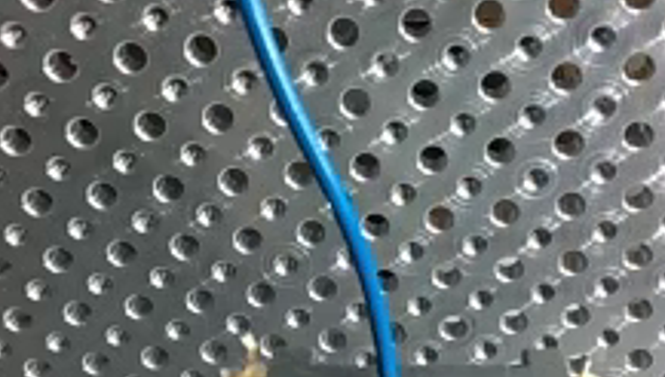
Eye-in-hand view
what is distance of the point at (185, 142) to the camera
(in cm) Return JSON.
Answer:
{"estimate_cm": 27.7}
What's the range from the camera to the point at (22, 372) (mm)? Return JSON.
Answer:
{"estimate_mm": 317}
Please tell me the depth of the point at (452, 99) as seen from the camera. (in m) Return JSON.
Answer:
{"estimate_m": 0.265}
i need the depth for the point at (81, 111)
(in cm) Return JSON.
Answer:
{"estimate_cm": 27.6}
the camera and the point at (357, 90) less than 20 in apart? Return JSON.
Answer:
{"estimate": true}
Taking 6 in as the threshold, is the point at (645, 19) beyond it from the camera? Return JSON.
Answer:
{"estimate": true}
